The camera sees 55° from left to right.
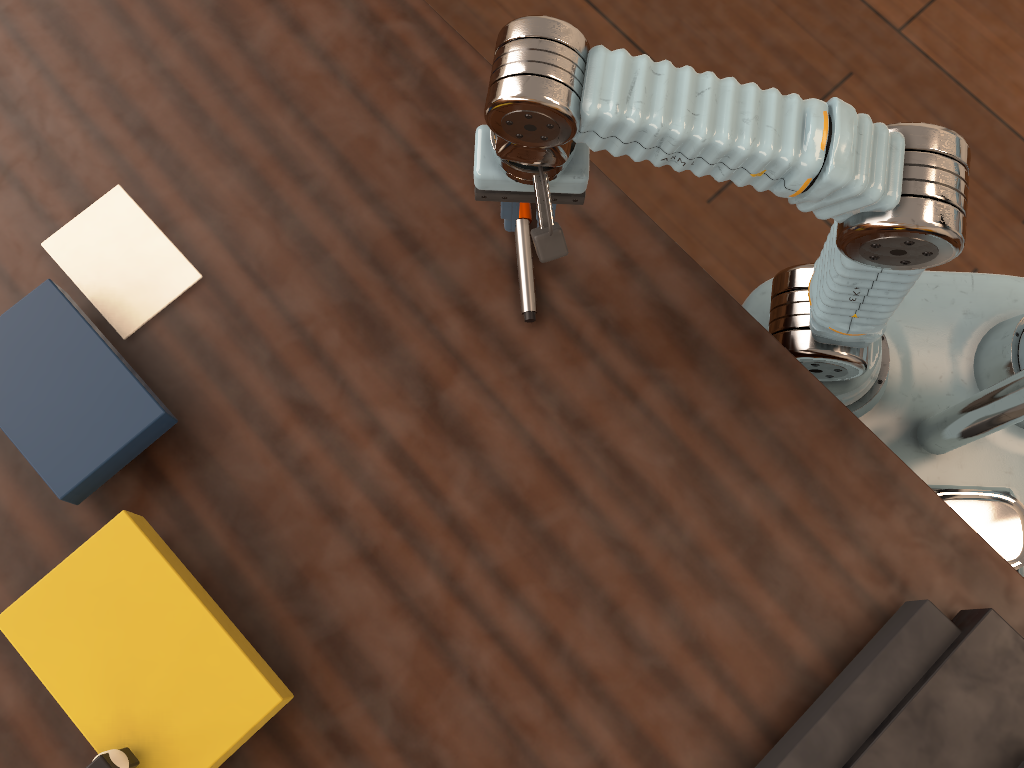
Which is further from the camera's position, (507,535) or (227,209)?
(227,209)

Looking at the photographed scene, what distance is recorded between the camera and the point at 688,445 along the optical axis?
3.171 feet

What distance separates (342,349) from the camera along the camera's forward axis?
984 millimetres

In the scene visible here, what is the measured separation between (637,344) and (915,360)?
512mm

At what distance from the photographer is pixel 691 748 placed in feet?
2.935

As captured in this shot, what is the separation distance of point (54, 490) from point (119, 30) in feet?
1.701

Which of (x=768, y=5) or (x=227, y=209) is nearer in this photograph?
(x=227, y=209)

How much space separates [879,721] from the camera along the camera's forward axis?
856 millimetres

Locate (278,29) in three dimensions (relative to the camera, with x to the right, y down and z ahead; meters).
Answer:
(-0.256, -0.389, 1.075)

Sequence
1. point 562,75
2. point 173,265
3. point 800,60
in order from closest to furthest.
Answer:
point 562,75 < point 173,265 < point 800,60

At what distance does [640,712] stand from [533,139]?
0.526 meters

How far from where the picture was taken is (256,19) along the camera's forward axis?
3.536ft

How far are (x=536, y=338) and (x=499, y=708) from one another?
35.8 cm

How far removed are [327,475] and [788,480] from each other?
450mm

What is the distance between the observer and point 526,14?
198.2 centimetres

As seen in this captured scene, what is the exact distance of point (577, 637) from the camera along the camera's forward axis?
3.010ft

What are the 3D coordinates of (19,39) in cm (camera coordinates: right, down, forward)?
(-53.6, -37.5, 106.5)

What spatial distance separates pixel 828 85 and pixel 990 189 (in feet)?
1.225

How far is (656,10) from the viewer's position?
1.991 meters

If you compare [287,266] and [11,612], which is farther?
[287,266]

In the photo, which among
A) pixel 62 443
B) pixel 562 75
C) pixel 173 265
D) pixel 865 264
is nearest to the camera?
pixel 562 75

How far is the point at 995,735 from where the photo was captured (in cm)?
84.1

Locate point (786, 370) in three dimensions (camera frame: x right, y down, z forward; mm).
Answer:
(277, -14, 988)
